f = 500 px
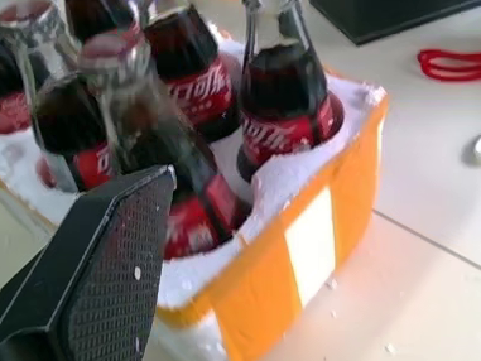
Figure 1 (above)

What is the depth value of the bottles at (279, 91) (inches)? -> 9.9 inches
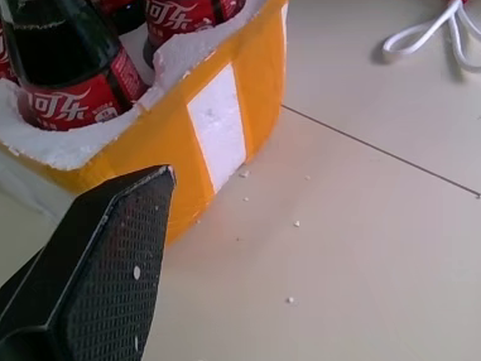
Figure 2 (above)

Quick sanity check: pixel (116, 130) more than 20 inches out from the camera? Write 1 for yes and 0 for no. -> 0
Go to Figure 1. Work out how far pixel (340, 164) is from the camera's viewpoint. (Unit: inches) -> 10.0 inches
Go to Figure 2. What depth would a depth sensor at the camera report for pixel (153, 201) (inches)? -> 3.7 inches
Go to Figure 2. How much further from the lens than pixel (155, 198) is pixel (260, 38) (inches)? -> 6.9 inches
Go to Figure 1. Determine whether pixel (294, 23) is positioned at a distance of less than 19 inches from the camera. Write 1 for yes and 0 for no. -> 1
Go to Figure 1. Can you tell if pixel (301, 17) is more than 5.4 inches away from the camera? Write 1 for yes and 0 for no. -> 1
